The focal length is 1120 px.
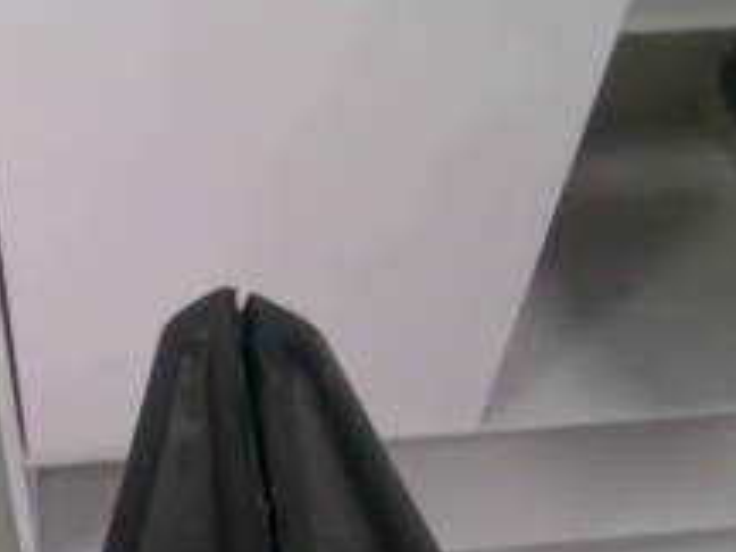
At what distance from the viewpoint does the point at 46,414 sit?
0.516 meters

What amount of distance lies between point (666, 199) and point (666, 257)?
5.1cm

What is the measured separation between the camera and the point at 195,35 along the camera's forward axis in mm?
403

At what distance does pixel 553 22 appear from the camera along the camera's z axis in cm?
44.2

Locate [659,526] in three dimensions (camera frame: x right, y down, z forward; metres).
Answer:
(0.170, 0.152, 0.700)

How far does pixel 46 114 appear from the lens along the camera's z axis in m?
0.408

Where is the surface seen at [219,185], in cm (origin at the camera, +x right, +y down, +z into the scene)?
(-6.1, -3.6, 45.1)

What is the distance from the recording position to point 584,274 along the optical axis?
0.680 m

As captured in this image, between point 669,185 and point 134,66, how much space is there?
42.9cm

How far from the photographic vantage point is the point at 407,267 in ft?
1.670

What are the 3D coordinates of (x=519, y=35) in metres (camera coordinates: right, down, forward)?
(0.053, -0.088, 0.442)

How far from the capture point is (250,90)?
42.5cm

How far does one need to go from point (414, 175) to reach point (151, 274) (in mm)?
117

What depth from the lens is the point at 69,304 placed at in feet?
1.552

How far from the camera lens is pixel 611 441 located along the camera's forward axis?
715 mm
